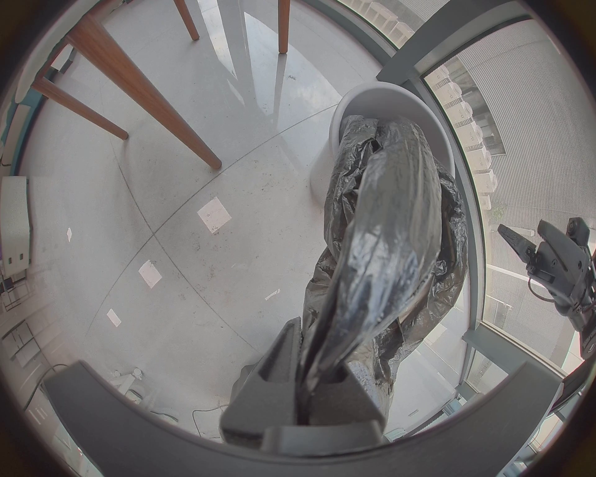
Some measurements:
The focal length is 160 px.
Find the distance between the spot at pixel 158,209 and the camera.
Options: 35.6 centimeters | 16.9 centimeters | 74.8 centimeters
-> 35.6 centimeters
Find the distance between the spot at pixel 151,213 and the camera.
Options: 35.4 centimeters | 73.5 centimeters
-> 35.4 centimeters
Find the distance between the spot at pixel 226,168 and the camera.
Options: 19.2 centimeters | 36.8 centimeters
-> 36.8 centimeters
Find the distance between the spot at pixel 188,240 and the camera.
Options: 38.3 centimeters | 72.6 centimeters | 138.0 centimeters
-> 38.3 centimeters
